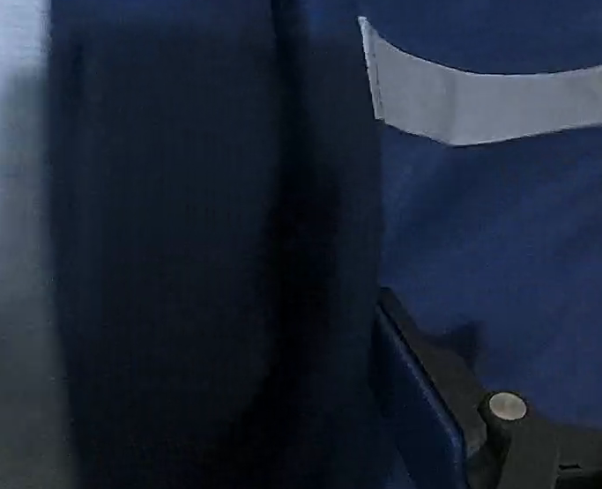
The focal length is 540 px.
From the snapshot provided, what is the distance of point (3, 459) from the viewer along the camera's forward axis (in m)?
0.13

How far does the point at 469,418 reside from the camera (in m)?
0.08

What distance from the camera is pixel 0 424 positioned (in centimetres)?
12.8

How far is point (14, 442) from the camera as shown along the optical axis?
0.424 feet

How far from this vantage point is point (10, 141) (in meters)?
0.14

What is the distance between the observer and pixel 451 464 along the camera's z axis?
77 mm

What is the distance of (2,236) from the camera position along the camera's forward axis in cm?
13.5
